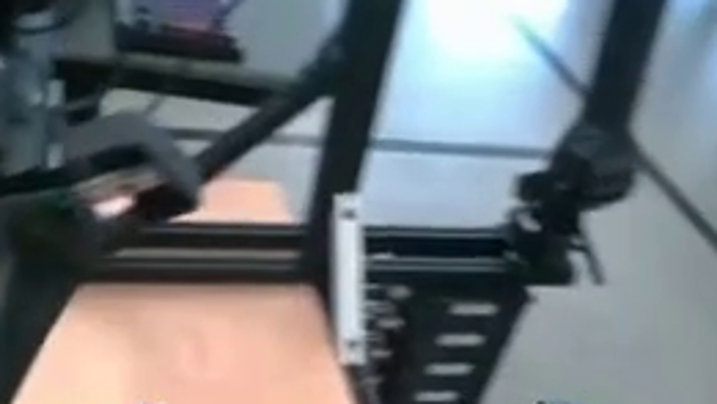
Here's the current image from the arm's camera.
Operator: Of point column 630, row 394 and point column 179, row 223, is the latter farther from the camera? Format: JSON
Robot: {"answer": false}
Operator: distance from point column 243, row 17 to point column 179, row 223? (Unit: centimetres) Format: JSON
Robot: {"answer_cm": 37.2}
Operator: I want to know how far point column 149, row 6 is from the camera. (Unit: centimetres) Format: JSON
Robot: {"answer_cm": 106.8}
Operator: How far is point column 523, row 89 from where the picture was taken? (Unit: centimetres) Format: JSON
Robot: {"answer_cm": 346.2}
